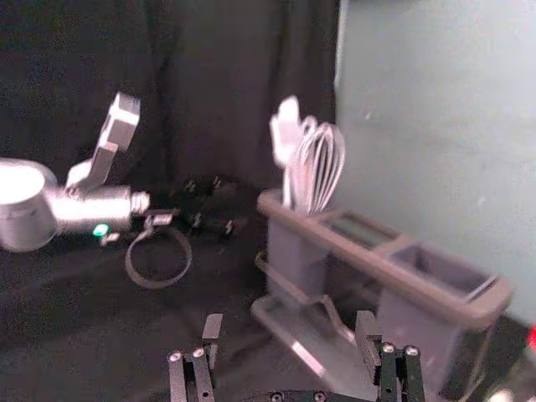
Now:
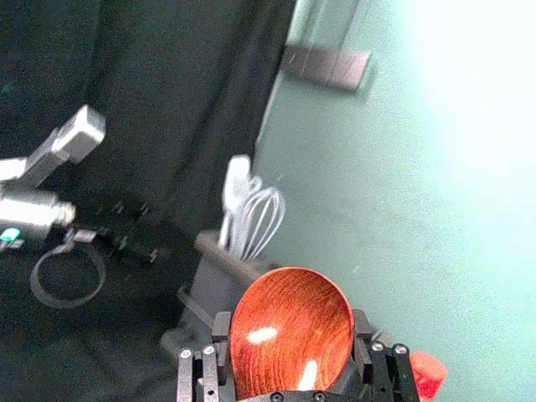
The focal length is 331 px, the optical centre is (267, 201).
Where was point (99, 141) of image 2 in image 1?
[134, 123]
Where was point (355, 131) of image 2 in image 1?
[450, 34]
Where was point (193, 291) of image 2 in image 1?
[270, 257]
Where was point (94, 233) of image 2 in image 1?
[170, 215]
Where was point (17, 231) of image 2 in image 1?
[105, 226]
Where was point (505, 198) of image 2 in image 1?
out of view
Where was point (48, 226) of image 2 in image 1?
[126, 217]
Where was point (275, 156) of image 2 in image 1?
[358, 96]
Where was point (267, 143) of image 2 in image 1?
[347, 83]
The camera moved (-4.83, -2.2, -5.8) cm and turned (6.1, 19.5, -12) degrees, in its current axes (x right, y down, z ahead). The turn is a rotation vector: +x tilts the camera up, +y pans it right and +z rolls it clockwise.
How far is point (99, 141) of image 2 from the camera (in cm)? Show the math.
In image 1: (134, 123)
Lens distortion: small
With the camera's turn undone = (134, 123) rotated by (-6.1, -19.5, 12) degrees = (4, 103)
Shift in x = 4 - 99 = -95 px
Pixels from centre = 4 - 267 = -263 px
Depth = (focal length * move right - pixels from centre * move ahead) / shift = (331 * (-4.83) - (-263) * (-5.8)) / (-95) = (-1598.73 - 1525.4) / (-95) = -3124.13 / (-95) = 32.9 cm
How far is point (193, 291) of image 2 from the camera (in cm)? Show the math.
In image 1: (270, 257)
Lens distortion: small
With the camera's turn undone = (270, 257) rotated by (-6.1, -19.5, 12) degrees = (135, 286)
Shift in x = 135 - 193 = -58 px
Pixels from centre = 135 - 267 = -132 px
Depth = (focal length * move right - pixels from centre * move ahead) / shift = (331 * (-4.83) - (-132) * (-5.8)) / (-58) = (-1598.73 - 765.6) / (-58) = -2364.33 / (-58) = 40.8 cm
